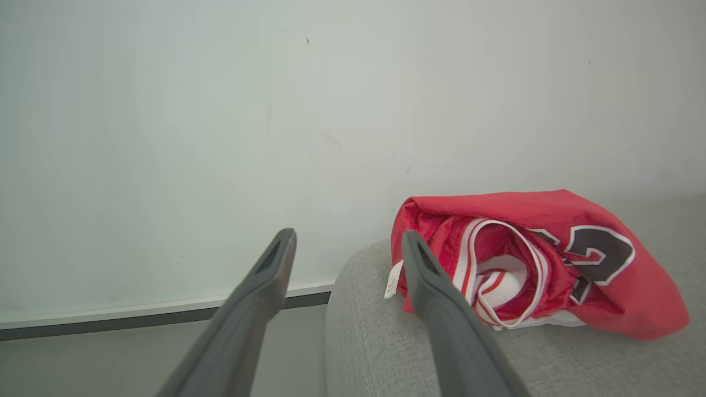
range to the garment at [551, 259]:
0.18 metres
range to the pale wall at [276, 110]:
0.47 metres
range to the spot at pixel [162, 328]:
0.63 metres
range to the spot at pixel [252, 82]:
0.44 metres
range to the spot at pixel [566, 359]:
0.18 metres
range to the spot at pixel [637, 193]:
0.67 metres
